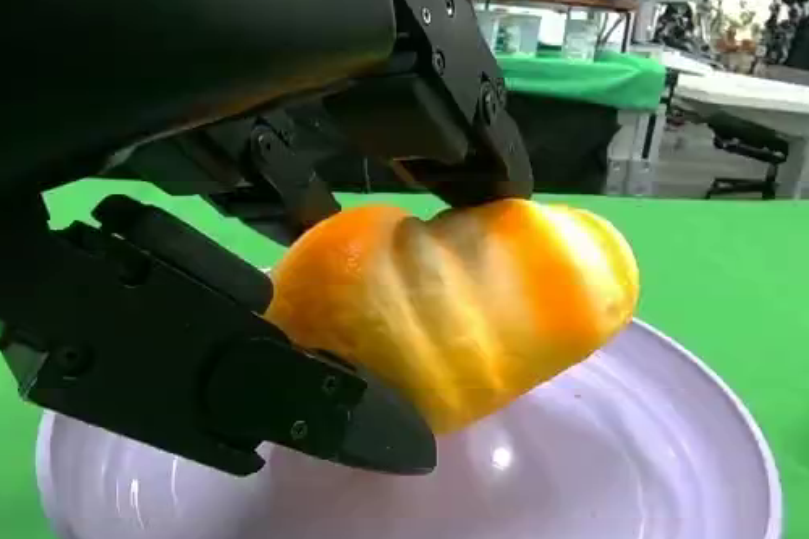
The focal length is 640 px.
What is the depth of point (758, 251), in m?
0.415
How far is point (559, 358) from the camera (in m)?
0.138
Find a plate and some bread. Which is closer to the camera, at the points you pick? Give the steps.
Plate: pixel (628, 509), depth ≈ 17.6 cm
Bread: pixel (452, 306), depth ≈ 13.3 cm
Depths: 13.3 < 17.6
Closer: bread
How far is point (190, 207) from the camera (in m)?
0.424
